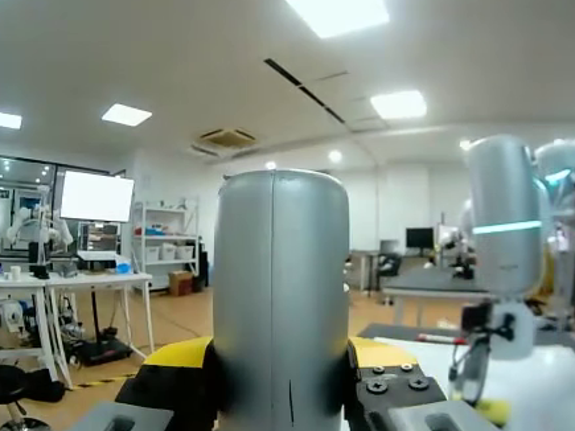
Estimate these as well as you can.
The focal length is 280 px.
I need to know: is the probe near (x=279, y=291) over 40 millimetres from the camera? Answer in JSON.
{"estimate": true}
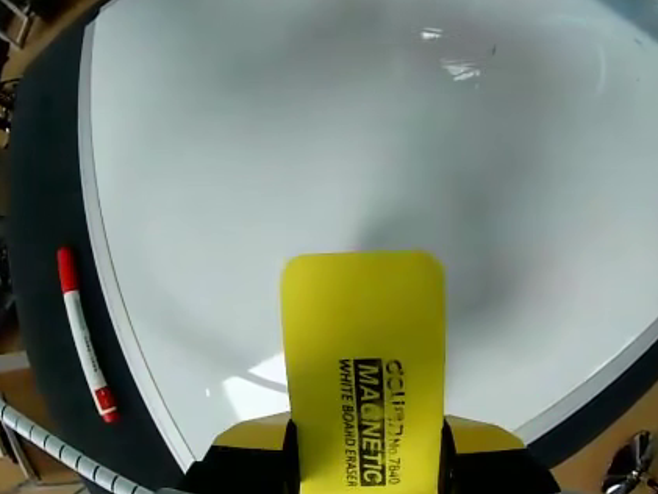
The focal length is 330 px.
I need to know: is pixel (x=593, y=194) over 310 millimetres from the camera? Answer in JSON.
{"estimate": false}
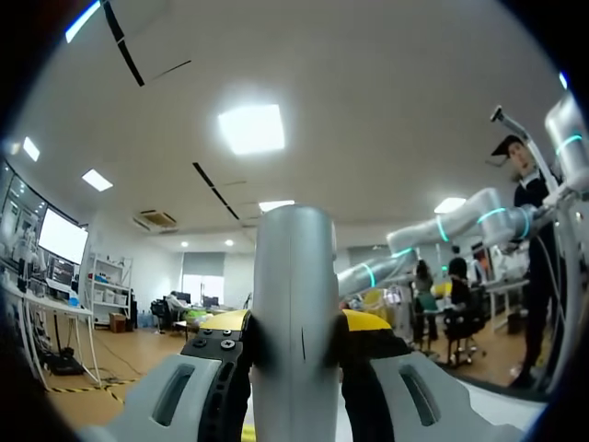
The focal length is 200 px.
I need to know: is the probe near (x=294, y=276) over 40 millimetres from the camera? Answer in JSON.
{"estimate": true}
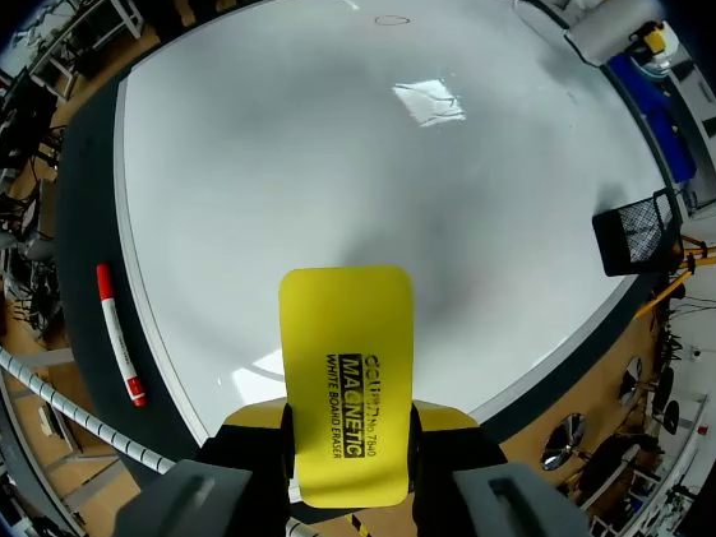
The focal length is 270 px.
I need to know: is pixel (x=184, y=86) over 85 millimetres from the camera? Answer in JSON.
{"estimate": true}
